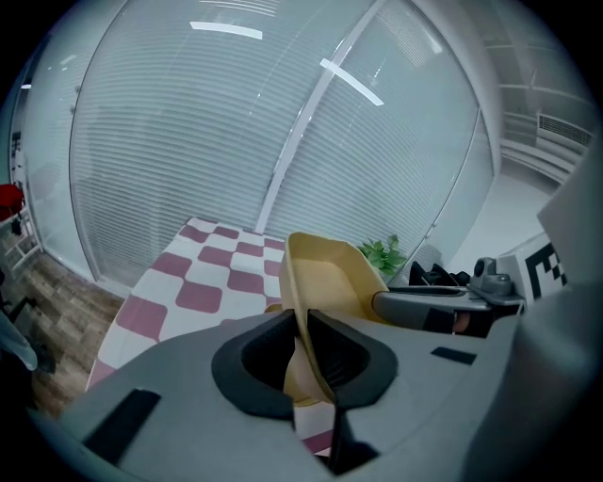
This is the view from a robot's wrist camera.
Quick check: how far is the spot at pixel <203, 142> from the spot at pixel <311, 314>? (Unit: inches)
22 inches.
Quick check: how far is the spot at pixel <407, 306> from the spot at pixel <287, 193>? (Unit: inches)
20 inches.
Quick check: how far is the spot at pixel <360, 302> from the spot at pixel <296, 194>? (Unit: inches)
18 inches.
Which is further off, the spot at pixel <203, 142> or the spot at pixel <407, 306>?
The spot at pixel <203, 142>.
The spot at pixel <311, 314> is how far from the camera? (Unit: inches)
4 inches.
Which sits closer to the camera, the spot at pixel <245, 236> or the spot at pixel <360, 302>, in this frame?
The spot at pixel <360, 302>.
Estimate the distance from the camera to the spot at pixel <287, 193>. (Unit: inches)
21 inches.
Can you tell how far the spot at pixel <296, 194> is from the camera? (Unit: inches)
21 inches.
